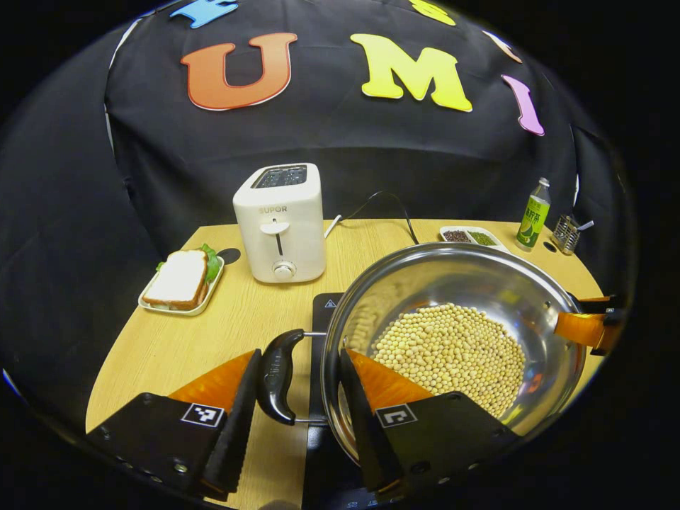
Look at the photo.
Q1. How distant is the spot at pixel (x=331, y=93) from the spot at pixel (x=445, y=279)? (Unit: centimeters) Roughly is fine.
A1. About 51 cm

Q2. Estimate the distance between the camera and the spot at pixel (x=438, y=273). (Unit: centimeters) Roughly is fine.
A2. About 22 cm

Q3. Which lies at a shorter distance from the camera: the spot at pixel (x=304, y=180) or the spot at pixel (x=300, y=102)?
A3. The spot at pixel (x=304, y=180)

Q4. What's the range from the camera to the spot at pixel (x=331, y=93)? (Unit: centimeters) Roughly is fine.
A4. About 41 cm

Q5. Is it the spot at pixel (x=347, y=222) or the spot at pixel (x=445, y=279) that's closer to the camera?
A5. The spot at pixel (x=445, y=279)

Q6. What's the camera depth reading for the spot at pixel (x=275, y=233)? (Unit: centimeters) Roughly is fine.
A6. About 27 cm

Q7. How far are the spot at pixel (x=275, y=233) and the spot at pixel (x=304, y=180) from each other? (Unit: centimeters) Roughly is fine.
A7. About 10 cm

